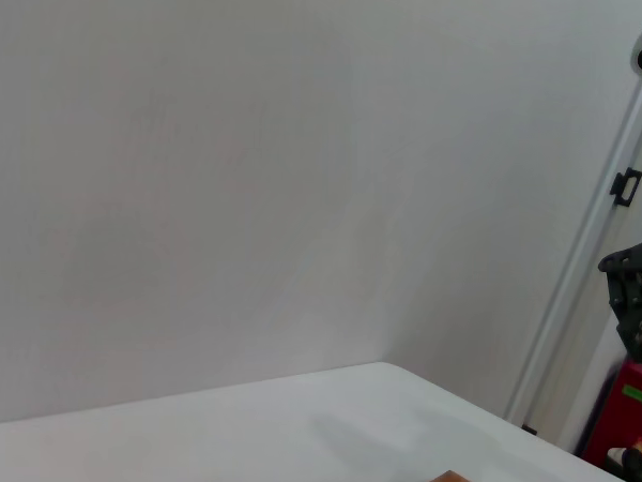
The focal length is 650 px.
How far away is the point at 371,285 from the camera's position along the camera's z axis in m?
0.755

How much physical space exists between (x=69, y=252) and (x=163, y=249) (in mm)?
76

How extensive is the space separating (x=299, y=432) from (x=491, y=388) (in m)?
0.840

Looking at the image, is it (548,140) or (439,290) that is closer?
(439,290)

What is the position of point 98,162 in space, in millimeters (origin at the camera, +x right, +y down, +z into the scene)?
(-140, -50, 411)

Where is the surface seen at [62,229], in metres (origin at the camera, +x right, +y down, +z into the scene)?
(-0.162, -0.007, 0.408)

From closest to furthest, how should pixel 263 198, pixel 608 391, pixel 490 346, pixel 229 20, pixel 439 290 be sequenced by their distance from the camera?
pixel 229 20 < pixel 263 198 < pixel 439 290 < pixel 490 346 < pixel 608 391

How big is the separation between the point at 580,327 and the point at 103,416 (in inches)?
85.16

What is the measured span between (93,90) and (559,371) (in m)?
2.278

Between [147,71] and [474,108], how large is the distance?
1.591ft

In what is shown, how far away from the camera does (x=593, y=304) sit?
2317 mm

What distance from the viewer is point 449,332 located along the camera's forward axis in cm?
101.4

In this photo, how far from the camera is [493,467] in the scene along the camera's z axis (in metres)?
0.621

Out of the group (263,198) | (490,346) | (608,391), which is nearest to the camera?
(263,198)

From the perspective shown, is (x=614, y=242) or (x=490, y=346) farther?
(x=614, y=242)

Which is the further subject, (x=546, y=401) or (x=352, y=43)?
(x=546, y=401)

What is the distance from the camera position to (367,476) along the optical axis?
517 mm

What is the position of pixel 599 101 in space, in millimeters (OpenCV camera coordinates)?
(496, -249, 1187)

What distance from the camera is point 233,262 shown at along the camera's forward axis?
1.792 feet

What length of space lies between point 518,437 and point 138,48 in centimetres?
57.5

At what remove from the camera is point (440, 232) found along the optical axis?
2.790ft

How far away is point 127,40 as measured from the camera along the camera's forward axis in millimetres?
399

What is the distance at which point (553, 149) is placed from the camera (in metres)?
1.083
